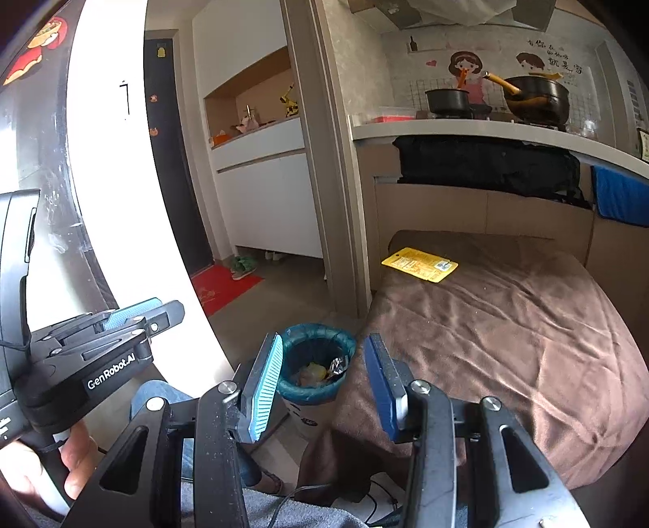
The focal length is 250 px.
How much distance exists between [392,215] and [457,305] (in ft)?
2.161

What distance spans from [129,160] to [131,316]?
1.364ft

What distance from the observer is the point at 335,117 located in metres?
0.755

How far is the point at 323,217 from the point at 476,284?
0.707 m

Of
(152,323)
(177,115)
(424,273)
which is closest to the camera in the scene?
(152,323)

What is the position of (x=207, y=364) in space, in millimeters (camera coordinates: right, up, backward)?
(-312, -239, -592)

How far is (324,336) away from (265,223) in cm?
116.1

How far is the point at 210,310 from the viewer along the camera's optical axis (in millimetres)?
1401

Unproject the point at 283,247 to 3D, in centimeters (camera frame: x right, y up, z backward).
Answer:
(-26.6, 18.4, -165.5)

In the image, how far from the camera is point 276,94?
4.661 ft

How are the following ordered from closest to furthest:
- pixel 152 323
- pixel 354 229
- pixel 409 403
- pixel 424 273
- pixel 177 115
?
pixel 409 403, pixel 152 323, pixel 424 273, pixel 354 229, pixel 177 115

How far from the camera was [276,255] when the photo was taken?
1822mm

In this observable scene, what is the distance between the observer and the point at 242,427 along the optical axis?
0.066m

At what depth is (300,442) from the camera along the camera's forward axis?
65.7 centimetres

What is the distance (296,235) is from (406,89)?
1127 mm

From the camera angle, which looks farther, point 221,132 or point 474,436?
point 221,132

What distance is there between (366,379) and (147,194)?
531 millimetres

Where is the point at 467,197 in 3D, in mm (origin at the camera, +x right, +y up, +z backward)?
(505, 272, -735)

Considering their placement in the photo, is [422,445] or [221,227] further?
[221,227]

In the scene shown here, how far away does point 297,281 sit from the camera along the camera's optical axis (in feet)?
5.121

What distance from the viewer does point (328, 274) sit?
113.8 cm

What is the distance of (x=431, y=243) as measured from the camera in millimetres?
580

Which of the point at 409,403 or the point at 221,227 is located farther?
the point at 221,227
